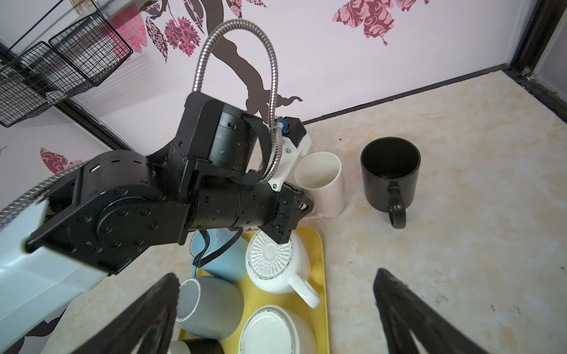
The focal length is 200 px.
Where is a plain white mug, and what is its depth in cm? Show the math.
Location: (322, 165)
Endpoints: (314, 153), (327, 217)
Apparent span = √((327 - 314)² + (217 - 153)²) = 65 px
Real span ≈ 11.5 cm
Depth = focal length · real span / apparent span = 200 · 11.5 / 65 = 35.4 cm
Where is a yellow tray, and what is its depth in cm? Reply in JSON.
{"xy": [257, 298], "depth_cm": 35.3}
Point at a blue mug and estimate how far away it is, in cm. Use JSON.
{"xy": [227, 267], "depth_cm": 34.9}
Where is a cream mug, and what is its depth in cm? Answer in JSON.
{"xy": [278, 264], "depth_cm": 28.3}
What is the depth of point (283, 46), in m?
0.498
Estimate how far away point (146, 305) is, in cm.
7.3
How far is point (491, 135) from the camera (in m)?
0.358
